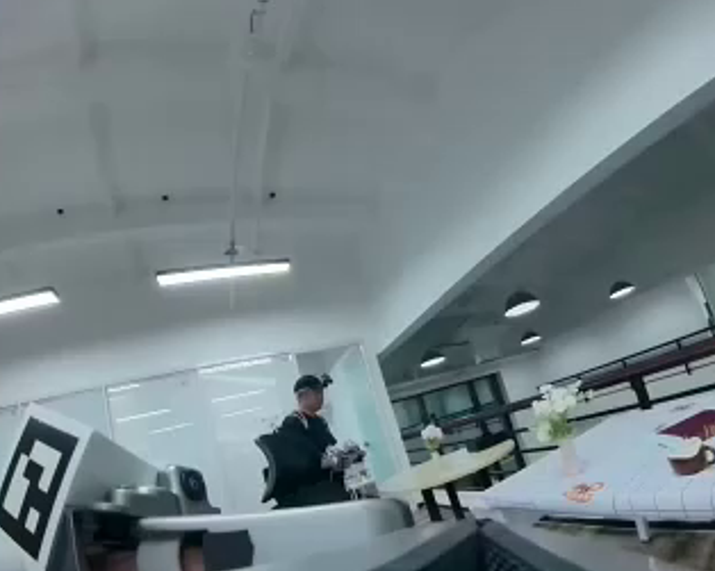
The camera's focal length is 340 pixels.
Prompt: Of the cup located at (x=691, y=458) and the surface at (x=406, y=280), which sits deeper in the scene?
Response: The surface at (x=406, y=280)

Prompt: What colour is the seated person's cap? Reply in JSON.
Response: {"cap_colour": "black"}

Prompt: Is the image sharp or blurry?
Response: Somewhat blurry

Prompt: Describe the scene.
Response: A tilted view shows a large indoor space with a white ceiling, strip lights and glass partitions. A person in dark clothes and a cap sits on an office chair, holding something in their hands. To the right are tables with white flowers on them, and a black-and-white patterned marker is in the left foreground.

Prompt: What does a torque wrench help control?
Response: How tightly a fastener is turned

